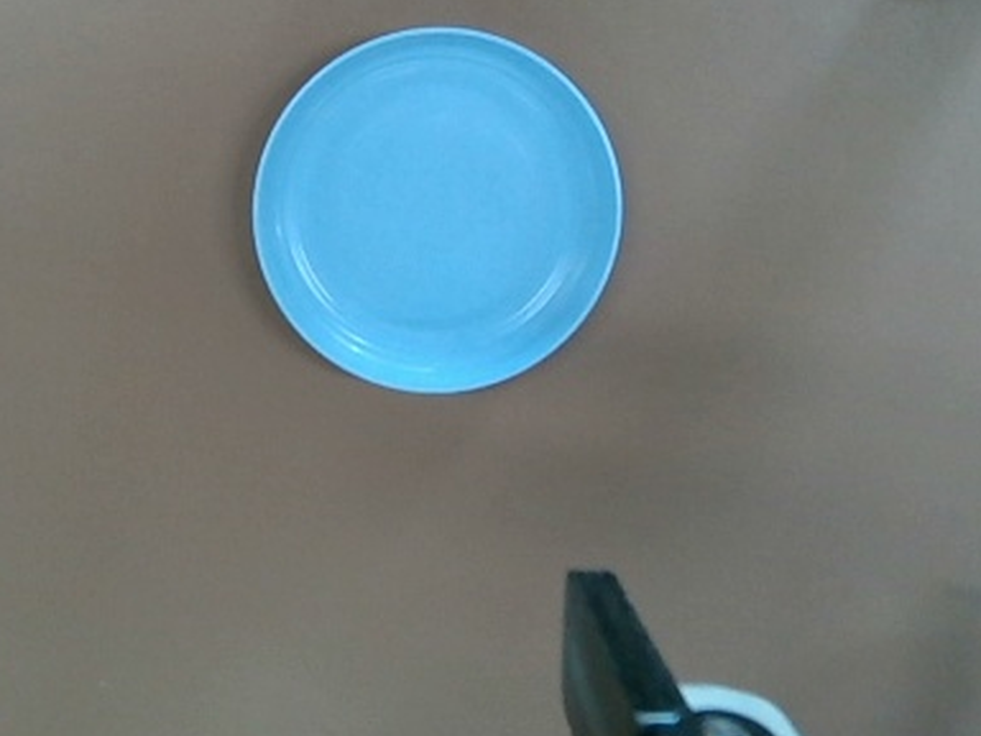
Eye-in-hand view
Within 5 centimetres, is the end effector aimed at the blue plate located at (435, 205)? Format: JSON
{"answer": false}
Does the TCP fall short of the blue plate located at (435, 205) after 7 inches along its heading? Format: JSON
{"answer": true}
